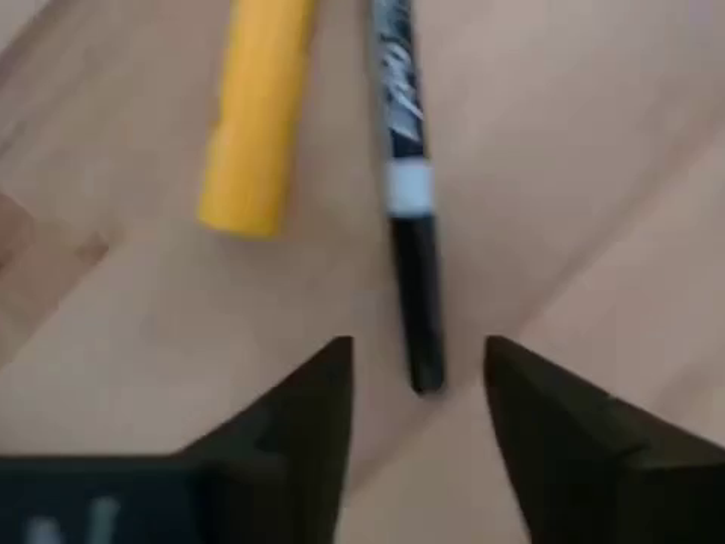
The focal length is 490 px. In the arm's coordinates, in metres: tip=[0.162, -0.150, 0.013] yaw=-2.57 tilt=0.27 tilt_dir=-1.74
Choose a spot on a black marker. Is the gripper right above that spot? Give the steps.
Black marker: pixel (408, 227)
Spot straight below the gripper: (406, 340)
Gap right in the picture ≈ 0.000 m
Gap up in the picture ≈ 0.029 m
Picture right, in the arm's axes = (cos(yaw), sin(yaw)) = (cos(-2.57), sin(-2.57)) = (-0.841, -0.541)
Picture up, in the arm's axes = (-sin(yaw), cos(yaw)) = (0.541, -0.841)
Move = gap right · picture right + gap up · picture up = 0.000 · (-0.841, -0.541) + 0.029 · (0.541, -0.841) = (0.016, -0.024) m
Target = tip + move = (0.162, -0.150) + (0.016, -0.024) = (0.178, -0.174) m
Length of the move = √(0.016² + (-0.024)²) = 0.029 m
Lined up (within 0.02 m)? 0.029 ≥ 0.02, so no
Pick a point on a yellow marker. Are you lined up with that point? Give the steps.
Yellow marker: pixel (257, 121)
Spot straight below the gripper: (406, 340)
Gap right in the picture ≈ -0.034 m
Gap up in the picture ≈ 0.053 m
Picture right, in the arm's axes = (cos(yaw), sin(yaw)) = (cos(-2.57), sin(-2.57)) = (-0.841, -0.541)
Picture up, in the arm's axes = (-sin(yaw), cos(yaw)) = (0.541, -0.841)
Move = gap right · picture right + gap up · picture up = -0.034 · (-0.841, -0.541) + 0.053 · (0.541, -0.841) = (0.057, -0.026) m
Target = tip + move = (0.162, -0.150) + (0.057, -0.026) = (0.219, -0.176) m
Length of the move = √(0.057² + (-0.026)²) = 0.063 m
Lined up (within 0.02 m)? 0.063 ≥ 0.02, so no
